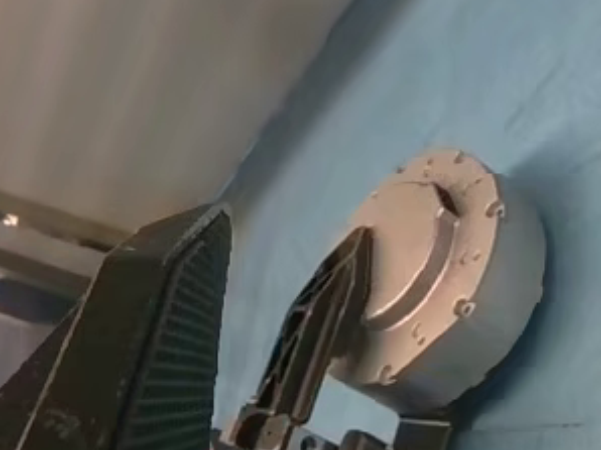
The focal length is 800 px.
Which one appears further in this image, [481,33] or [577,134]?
[481,33]

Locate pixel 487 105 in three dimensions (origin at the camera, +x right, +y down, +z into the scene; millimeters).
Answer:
(89, -57, 370)

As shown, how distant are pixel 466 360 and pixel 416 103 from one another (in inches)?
9.35

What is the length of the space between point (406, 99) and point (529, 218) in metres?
0.23

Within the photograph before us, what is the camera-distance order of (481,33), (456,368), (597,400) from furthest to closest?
(481,33) → (456,368) → (597,400)

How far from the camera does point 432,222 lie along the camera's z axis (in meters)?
0.28

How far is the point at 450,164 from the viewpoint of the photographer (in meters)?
0.29

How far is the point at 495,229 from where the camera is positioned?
0.26m

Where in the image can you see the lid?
[428,241]

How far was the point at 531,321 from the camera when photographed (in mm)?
268

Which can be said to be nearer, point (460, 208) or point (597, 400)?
point (597, 400)

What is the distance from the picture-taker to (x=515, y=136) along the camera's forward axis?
327mm

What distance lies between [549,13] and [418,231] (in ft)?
0.44

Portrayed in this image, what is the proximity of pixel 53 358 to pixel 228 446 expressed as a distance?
202 millimetres

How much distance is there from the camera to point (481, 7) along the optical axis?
0.43 metres

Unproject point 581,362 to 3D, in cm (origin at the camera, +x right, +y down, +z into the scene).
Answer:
(8.5, 4.1, 24.0)

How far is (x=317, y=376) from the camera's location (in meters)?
0.27

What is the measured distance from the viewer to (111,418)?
6.4cm
